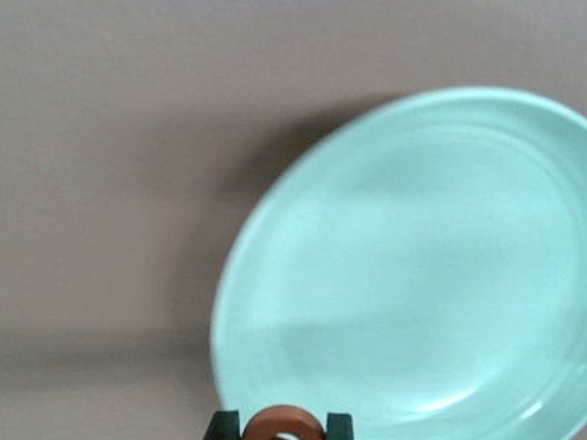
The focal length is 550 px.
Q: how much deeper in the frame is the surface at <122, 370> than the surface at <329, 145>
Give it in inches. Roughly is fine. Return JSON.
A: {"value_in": 2}
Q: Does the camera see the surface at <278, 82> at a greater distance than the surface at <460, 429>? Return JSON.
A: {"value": false}
